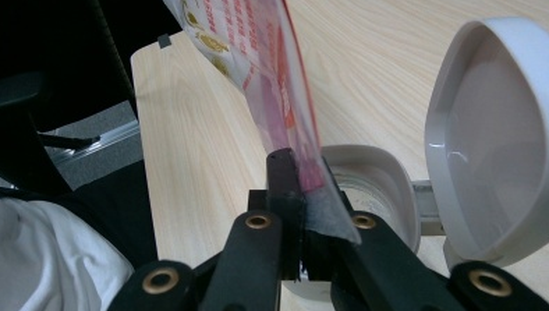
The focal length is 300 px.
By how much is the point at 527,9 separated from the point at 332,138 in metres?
0.30

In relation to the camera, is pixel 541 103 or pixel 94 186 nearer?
pixel 541 103

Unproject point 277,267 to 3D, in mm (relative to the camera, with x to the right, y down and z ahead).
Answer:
(1, 22, 60)

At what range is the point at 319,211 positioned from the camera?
0.08 meters

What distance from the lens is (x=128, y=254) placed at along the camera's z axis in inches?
14.69

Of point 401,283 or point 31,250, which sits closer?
point 401,283

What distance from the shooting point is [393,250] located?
6.5cm

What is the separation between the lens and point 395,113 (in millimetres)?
313

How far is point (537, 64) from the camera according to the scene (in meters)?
0.08

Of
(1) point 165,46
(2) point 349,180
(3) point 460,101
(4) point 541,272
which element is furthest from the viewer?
(1) point 165,46

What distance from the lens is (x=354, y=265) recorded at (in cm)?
6.3

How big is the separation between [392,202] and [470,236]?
0.05m

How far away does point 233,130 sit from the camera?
0.35 m

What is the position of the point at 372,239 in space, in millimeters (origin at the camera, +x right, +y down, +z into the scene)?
(22, 19, 70)

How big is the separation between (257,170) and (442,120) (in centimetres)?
19.1

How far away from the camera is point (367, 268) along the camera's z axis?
2.35 inches

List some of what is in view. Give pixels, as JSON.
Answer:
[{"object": "pouch", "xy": [265, 71]}]

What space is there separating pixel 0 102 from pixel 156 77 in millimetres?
205
